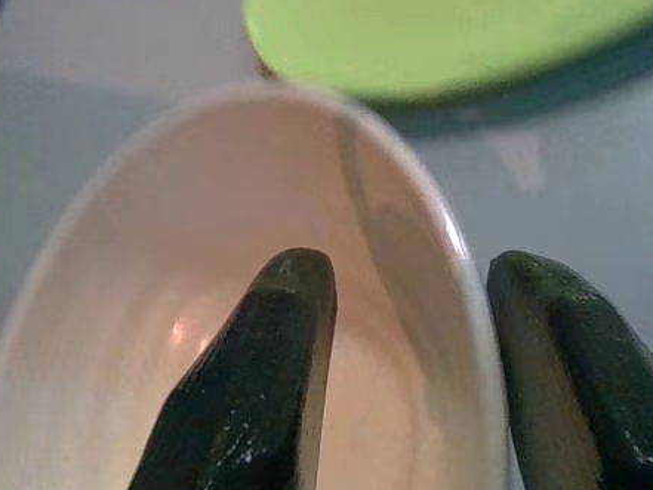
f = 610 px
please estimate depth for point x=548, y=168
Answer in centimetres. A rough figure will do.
15 centimetres
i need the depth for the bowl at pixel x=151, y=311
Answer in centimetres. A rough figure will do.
18 centimetres
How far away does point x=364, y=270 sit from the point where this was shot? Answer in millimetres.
145 millimetres
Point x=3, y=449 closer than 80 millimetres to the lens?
no
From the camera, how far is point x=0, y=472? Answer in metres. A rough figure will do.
0.17 metres
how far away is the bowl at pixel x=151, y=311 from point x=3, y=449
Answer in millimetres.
52 millimetres
